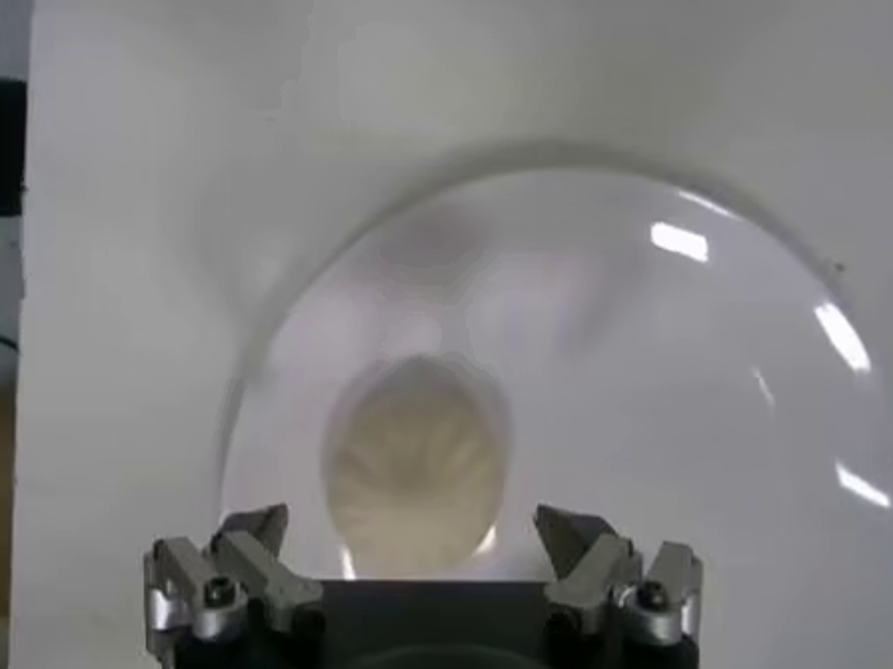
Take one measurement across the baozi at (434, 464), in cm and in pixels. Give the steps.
Physical size ≈ 8.6 cm
Endpoints: (322, 464), (508, 464)
Size in the image = 508 - 322 = 186 px
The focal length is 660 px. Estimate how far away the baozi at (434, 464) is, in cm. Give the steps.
Distance = focal length · physical size / size in the image = 660 · 8.6 / 186 = 30.5 cm
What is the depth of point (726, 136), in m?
0.32
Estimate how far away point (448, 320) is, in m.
0.30
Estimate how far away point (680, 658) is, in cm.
13.7
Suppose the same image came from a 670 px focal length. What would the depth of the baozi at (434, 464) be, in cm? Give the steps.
Distance = focal length · physical size / size in the image = 670 · 8.6 / 186 = 31.0 cm
